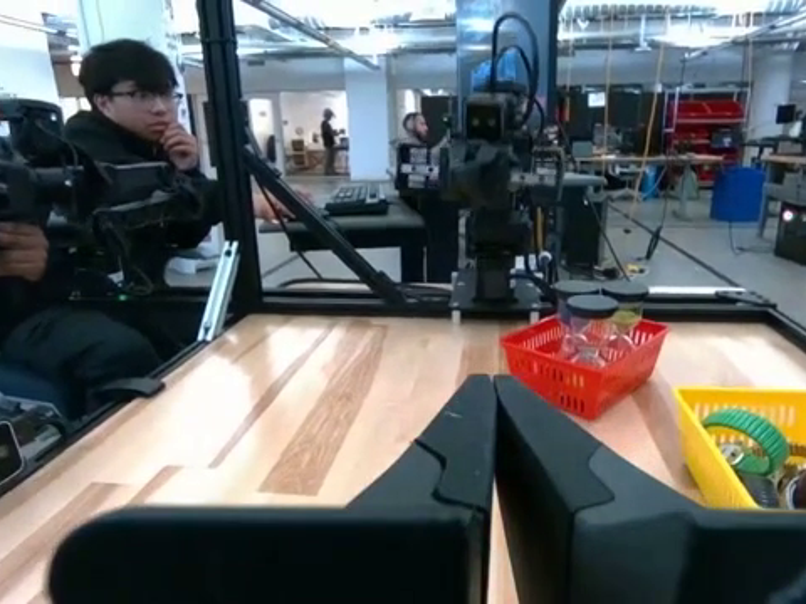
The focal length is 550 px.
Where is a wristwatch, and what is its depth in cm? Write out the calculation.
Pixel: (763, 458)
Opposite edges: (728, 409), (773, 472)
Apparent span = √((773 − 728)² + (472 − 409)²) = 77 px
Real span ≈ 5.6 cm
Depth = focal length × real span ÷ apparent span = 550 × 5.6 ÷ 77 = 40.0 cm
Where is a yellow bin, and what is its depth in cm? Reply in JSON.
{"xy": [803, 413], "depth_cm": 41.7}
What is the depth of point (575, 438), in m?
0.08
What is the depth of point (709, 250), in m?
4.94
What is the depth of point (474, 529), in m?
0.04
